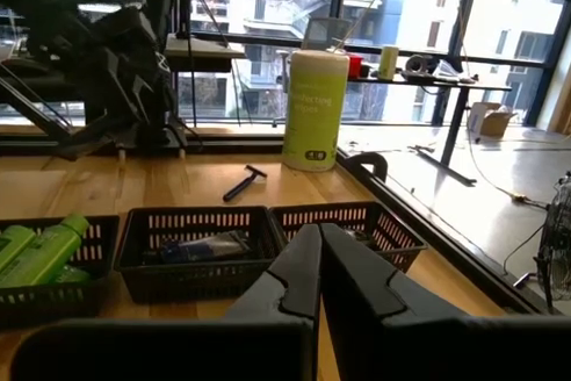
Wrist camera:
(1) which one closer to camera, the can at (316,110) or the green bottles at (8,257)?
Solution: Comparing the can at (316,110) and the green bottles at (8,257), the smaller distance from the camera belongs to the green bottles.
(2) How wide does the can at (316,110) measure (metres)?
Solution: Edge to edge, the can at (316,110) spans 0.099 metres.
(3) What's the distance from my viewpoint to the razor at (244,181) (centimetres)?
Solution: The razor at (244,181) appears at a camera distance of 61.6 centimetres.
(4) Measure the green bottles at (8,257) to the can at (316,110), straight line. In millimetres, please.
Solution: The can at (316,110) lies at a distance from the green bottles at (8,257) of about 482 millimetres.
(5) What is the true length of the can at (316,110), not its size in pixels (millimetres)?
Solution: Physically, the can at (316,110) is about 216 millimetres in length.
